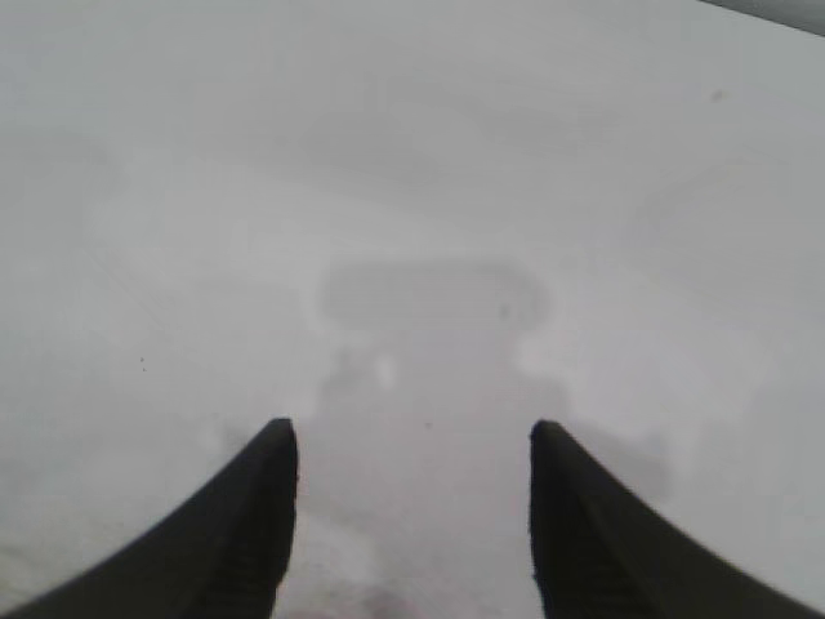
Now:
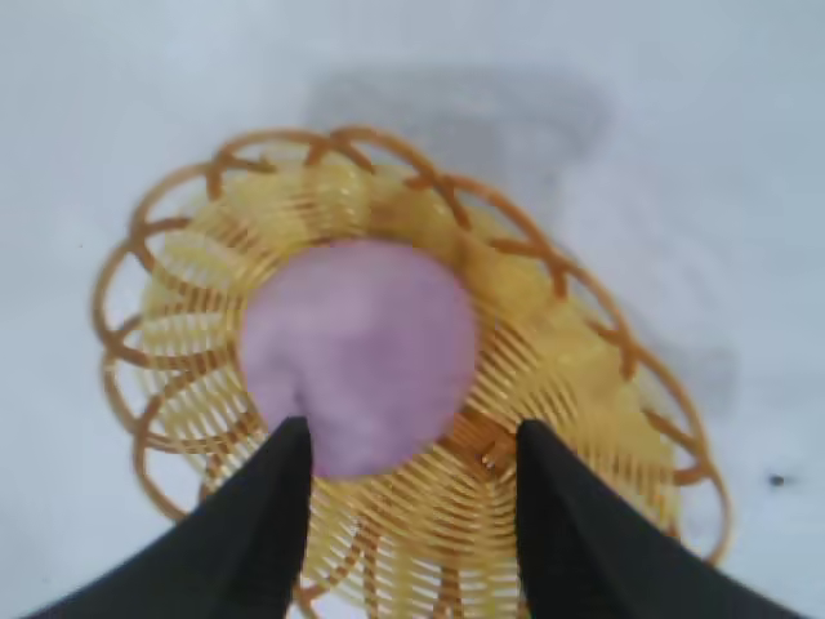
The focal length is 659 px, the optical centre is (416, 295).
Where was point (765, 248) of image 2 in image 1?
[362, 490]
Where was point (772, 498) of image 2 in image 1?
out of view
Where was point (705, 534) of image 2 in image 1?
out of view
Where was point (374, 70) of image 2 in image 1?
out of view
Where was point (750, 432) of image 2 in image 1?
out of view
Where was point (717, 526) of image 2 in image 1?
out of view
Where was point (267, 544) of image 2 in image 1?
on the gripper
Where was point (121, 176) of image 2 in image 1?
out of view
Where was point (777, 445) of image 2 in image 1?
out of view
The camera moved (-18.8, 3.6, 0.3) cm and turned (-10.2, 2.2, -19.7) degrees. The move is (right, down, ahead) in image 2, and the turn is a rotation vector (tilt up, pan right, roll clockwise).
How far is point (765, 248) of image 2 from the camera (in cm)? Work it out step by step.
Same point in image 1: (362, 490)
Lens distortion: small
Without the rotation = (362, 490) rotated by (10.2, -2.2, 19.7) degrees = (298, 338)
Parallax in x = 298 − 765 = -467 px
Pixels from centre = 298 − 416 = -118 px
Depth = (focal length × move right − pixels from centre × move ahead) / parallax = (659 × (-18.8) − (-118) × 0.3) / (-467) = (-12389.2 − (-35.4)) / (-467) = -12353.8 / (-467) = 26.5 cm
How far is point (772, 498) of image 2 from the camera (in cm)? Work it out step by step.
Same point in image 1: out of view, so can't triangulate
Estimated depth ≈ 27.5 cm
